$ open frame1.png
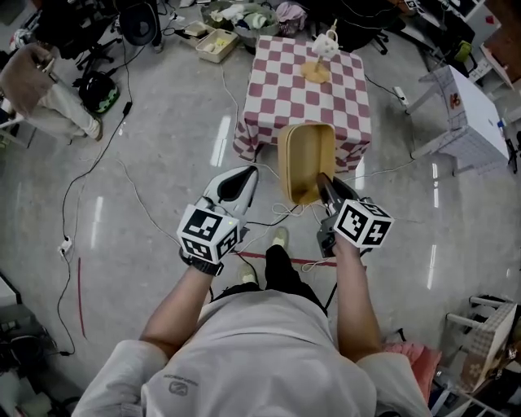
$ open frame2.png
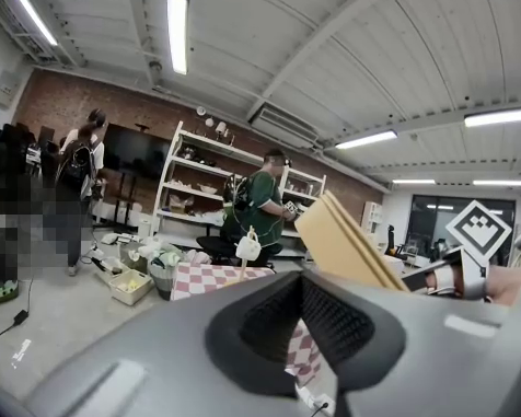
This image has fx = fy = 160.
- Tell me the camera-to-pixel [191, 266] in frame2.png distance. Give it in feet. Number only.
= 3.2
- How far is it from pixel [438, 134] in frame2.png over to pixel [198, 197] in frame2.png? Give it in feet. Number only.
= 14.3
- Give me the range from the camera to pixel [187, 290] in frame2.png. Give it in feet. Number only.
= 2.4
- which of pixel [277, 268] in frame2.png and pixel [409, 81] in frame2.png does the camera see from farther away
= pixel [277, 268] in frame2.png
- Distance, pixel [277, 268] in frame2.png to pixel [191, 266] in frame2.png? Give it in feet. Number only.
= 6.9
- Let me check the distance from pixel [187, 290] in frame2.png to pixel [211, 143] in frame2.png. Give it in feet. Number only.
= 7.7
